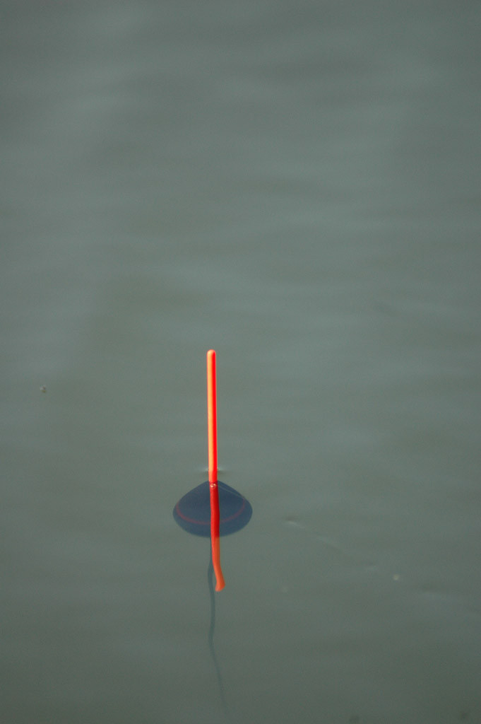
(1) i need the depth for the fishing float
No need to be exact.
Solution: 28 cm
